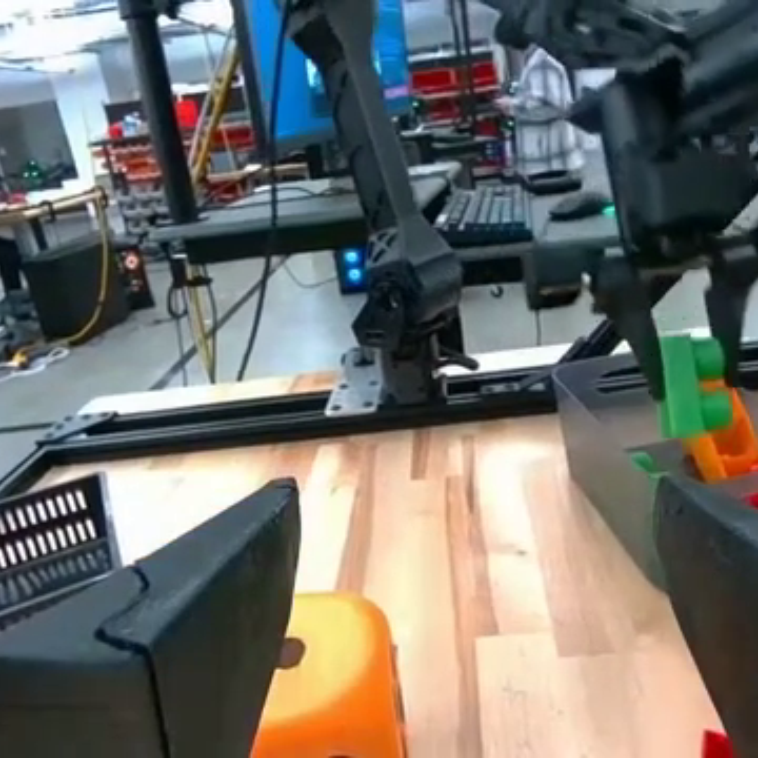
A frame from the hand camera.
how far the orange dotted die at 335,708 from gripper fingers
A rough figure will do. 18 cm
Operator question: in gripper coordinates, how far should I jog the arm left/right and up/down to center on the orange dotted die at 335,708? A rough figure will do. 4 cm to the left, then 14 cm down
